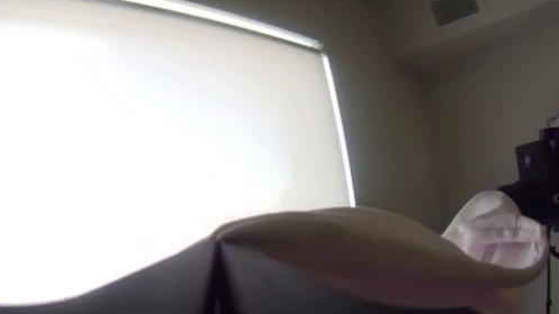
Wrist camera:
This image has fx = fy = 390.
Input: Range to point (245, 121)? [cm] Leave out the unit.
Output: 109.3
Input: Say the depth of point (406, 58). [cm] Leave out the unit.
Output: 183.6
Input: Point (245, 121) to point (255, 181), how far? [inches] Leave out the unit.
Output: 6.7
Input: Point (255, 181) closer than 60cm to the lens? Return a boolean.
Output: False
